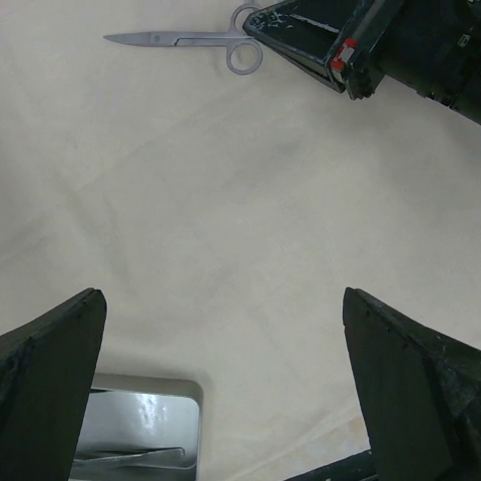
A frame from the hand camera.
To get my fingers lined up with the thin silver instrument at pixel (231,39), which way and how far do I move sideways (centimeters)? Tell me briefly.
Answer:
0.7 centimeters right.
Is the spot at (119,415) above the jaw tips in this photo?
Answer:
No.
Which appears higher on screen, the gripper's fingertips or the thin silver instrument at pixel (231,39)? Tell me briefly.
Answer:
In the shot, the thin silver instrument at pixel (231,39) appears higher than the gripper's fingertips.
